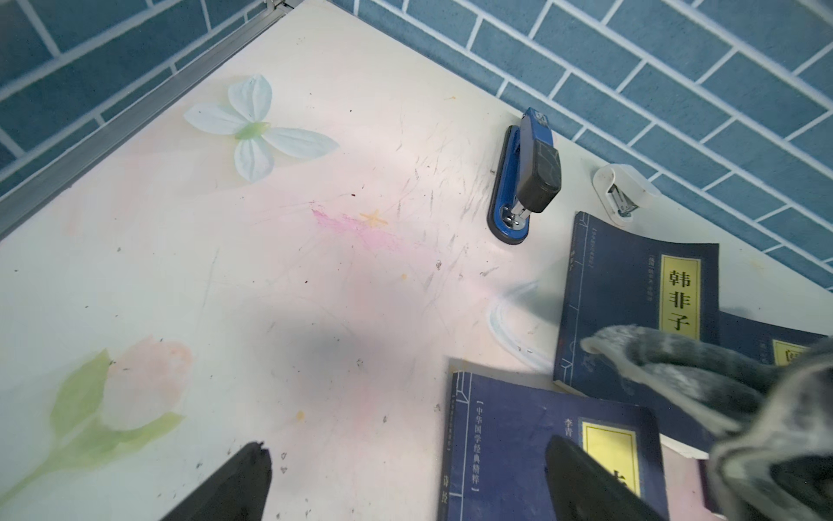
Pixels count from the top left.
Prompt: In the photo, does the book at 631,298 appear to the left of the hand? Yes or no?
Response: no

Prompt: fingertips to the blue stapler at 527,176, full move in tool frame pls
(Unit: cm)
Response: Shift 9.9 cm to the right, 5.0 cm up and 18.6 cm forward.

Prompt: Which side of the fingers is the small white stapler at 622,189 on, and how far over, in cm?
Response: That's 23.6 cm to the right.

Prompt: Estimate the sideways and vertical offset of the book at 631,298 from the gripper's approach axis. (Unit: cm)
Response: Aligning the claw with the book at 631,298 in gripper coordinates takes 20.7 cm to the right and 4.8 cm down.

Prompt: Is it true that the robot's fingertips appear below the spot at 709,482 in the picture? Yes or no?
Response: No.

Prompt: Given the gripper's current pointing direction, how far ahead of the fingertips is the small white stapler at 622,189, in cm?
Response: Looks like 26.3 cm.

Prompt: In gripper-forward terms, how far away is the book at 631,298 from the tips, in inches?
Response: Something like 6.6 in.

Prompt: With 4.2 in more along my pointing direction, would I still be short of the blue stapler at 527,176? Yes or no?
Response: yes

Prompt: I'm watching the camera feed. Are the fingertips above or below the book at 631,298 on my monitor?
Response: The fingertips appear below the book at 631,298 in the image.

